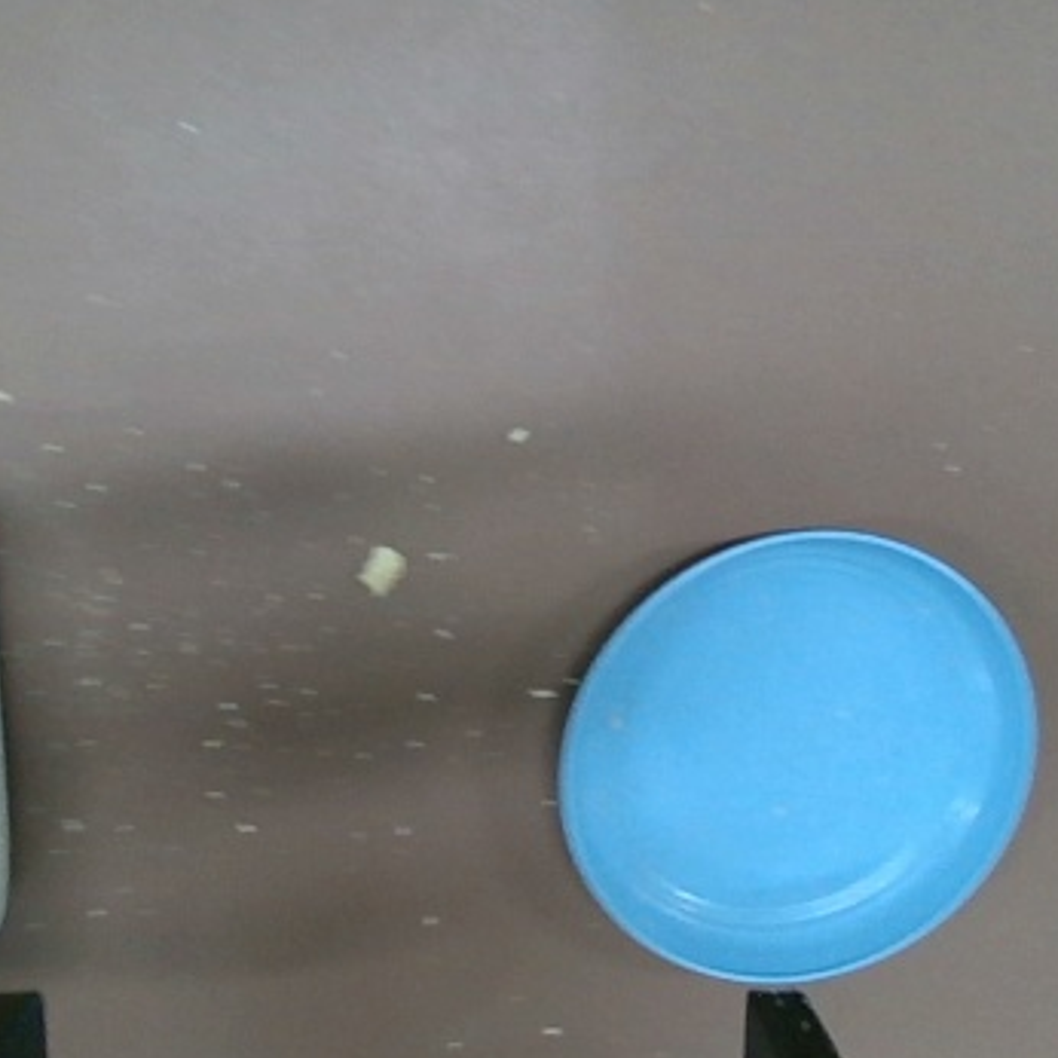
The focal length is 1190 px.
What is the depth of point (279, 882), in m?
0.50
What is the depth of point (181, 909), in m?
0.50
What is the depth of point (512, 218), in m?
0.44
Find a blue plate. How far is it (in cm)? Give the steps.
Location: (802, 741)
Edge pixels: (625, 931), (971, 585)
Apparent span = sqrt((971 - 625)^2 + (931 - 585)^2) = 489 px
True span: about 19.9 cm
Distance = focal length * true span / apparent span = 1190 * 19.9 / 489 = 48.4 cm
